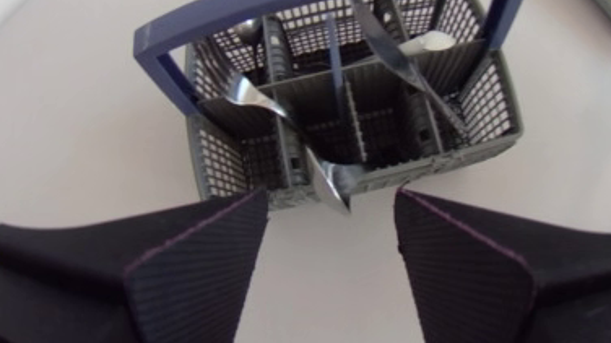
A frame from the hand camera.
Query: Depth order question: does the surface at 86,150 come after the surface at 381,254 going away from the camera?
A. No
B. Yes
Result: B. Yes
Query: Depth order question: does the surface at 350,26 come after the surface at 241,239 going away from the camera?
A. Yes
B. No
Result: A. Yes
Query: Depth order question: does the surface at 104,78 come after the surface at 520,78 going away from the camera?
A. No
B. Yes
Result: B. Yes
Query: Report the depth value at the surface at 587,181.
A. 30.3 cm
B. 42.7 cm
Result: A. 30.3 cm
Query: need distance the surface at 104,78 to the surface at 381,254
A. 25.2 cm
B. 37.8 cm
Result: B. 37.8 cm
